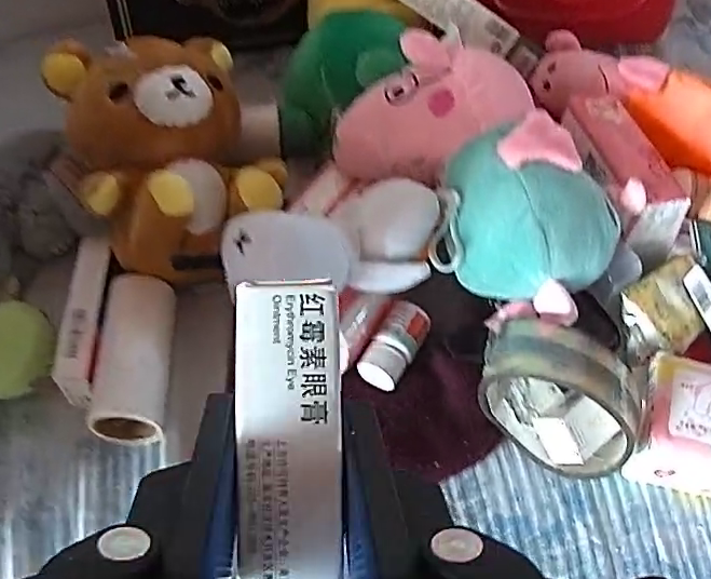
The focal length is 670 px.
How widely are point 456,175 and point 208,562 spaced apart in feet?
1.097

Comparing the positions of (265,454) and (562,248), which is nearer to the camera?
(265,454)

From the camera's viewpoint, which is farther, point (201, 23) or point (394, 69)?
point (201, 23)

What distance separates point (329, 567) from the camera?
10.3cm

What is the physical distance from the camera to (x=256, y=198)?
408mm

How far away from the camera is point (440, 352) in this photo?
41.4 cm

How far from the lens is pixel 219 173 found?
1.408 ft

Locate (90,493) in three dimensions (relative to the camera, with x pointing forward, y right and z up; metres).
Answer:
(0.366, -0.157, -0.126)

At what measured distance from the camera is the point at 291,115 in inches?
20.06

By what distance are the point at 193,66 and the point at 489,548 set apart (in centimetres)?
40.2

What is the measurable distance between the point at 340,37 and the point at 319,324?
42.8 cm

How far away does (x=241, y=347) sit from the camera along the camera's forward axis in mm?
110

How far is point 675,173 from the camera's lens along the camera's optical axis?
19.17 inches

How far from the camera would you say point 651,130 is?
488mm

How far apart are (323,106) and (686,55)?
46.6cm

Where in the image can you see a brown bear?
(155, 133)

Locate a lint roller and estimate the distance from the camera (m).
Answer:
(128, 361), 0.382 m

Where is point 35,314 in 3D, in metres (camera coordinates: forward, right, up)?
(0.398, -0.208, -0.019)

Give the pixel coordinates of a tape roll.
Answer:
(560, 391)

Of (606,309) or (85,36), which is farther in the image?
(85,36)

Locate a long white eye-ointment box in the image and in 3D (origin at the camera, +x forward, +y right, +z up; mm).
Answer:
[286,492], at (105, -11, -33)
